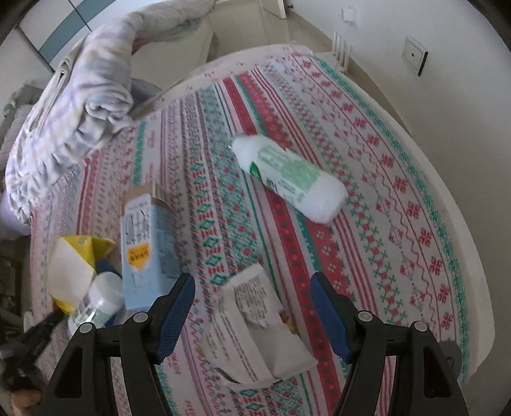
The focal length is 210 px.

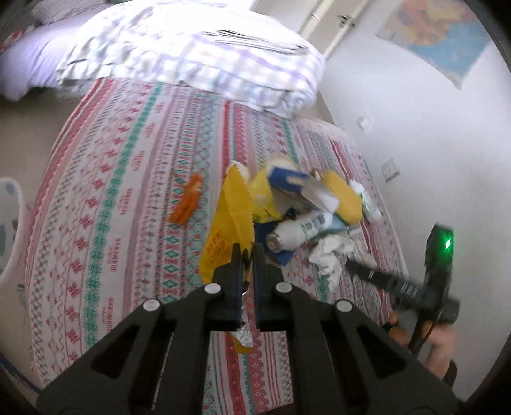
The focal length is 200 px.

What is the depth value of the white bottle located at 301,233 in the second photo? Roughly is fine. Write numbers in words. Twenty-three centimetres
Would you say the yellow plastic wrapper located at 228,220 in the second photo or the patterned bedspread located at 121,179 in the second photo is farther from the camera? The patterned bedspread
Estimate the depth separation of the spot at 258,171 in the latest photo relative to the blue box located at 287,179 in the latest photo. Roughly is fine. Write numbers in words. Ten centimetres
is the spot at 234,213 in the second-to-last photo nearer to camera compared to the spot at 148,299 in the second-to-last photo No
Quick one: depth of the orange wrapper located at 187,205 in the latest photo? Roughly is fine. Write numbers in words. Twenty-three centimetres
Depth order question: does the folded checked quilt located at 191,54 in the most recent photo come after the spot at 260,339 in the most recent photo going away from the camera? Yes
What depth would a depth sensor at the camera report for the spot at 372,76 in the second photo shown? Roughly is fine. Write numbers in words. Ninety-six centimetres
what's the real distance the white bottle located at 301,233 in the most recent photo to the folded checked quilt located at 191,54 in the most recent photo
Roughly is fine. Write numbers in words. Thirty-eight centimetres
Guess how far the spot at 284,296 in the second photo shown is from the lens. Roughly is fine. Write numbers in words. Seven centimetres
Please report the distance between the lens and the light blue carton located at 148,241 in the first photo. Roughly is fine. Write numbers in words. Sixteen centimetres
